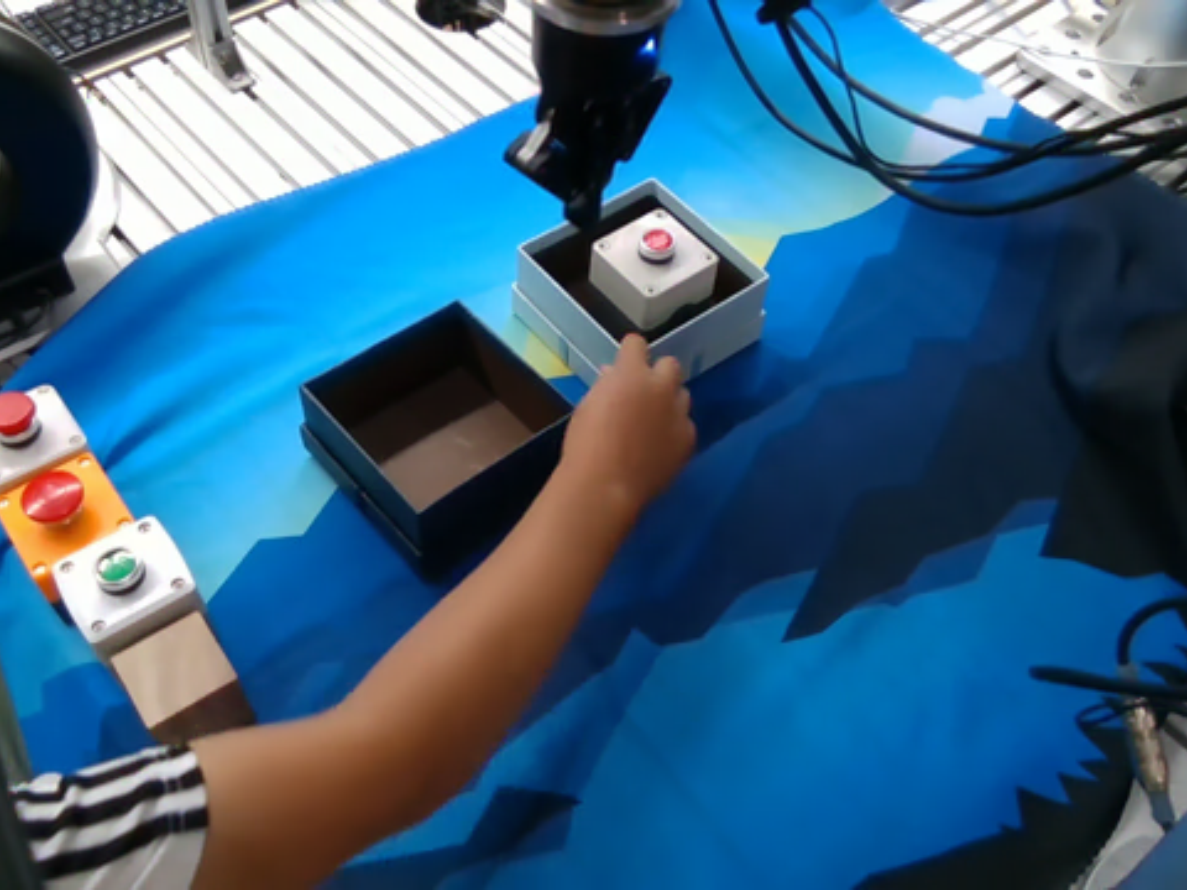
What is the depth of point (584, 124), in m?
0.673
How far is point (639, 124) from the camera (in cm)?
72.1
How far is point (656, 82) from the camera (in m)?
0.710
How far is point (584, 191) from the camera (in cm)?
73.2
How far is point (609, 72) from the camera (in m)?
0.626
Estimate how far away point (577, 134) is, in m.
0.677
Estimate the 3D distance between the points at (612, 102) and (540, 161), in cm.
6.2
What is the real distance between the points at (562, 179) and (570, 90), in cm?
6.6
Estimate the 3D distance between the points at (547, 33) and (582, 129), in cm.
6.9
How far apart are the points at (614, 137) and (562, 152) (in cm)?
3.4
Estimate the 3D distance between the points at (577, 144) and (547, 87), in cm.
4.7
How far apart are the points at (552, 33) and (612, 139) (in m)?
0.096
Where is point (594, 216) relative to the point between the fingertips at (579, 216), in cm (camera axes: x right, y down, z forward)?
1.0, 0.2, -0.9
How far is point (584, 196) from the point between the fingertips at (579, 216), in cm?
3.0
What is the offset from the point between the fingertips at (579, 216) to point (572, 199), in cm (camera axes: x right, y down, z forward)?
-0.5, -0.5, -3.0
